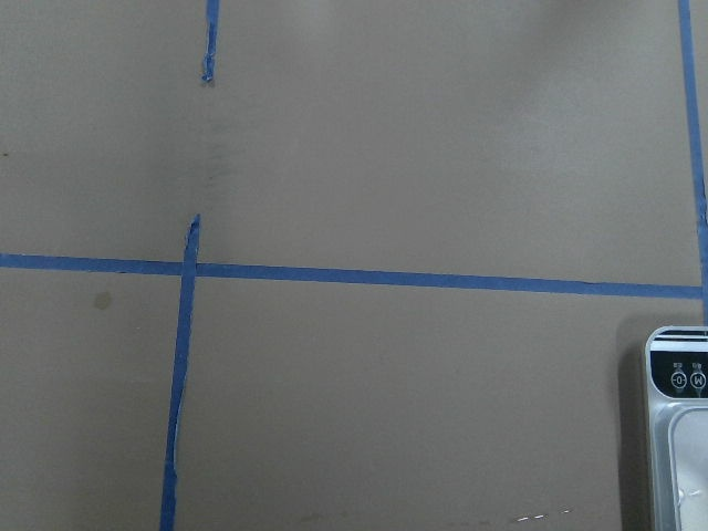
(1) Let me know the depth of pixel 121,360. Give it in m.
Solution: 0.368 m
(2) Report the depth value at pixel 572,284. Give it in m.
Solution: 0.398 m
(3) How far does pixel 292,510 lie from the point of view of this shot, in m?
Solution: 0.360 m
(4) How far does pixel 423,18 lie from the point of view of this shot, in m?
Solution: 0.424 m
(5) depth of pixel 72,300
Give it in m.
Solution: 0.373 m
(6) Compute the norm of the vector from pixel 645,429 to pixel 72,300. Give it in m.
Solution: 0.425 m
